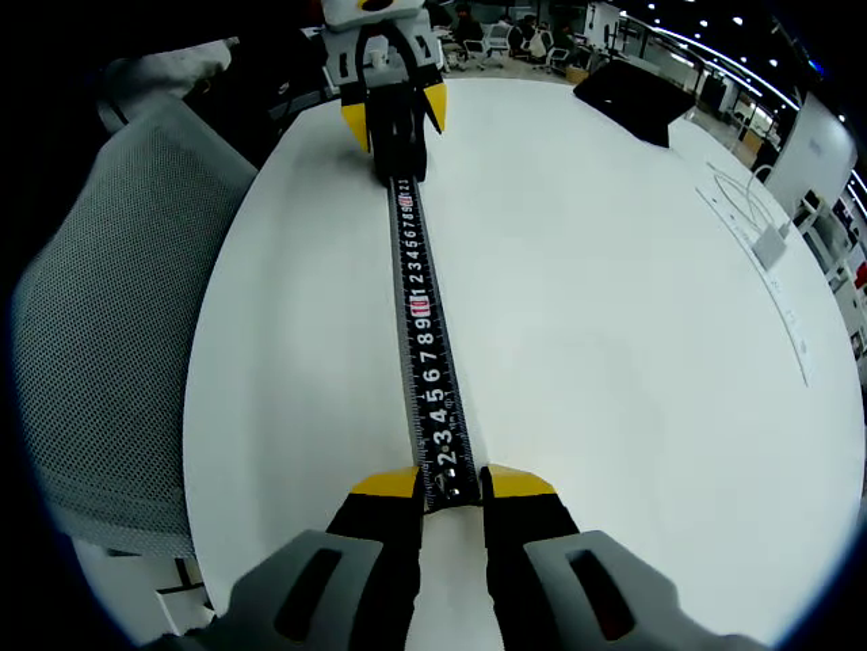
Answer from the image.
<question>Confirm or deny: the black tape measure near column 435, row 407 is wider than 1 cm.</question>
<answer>Yep.</answer>
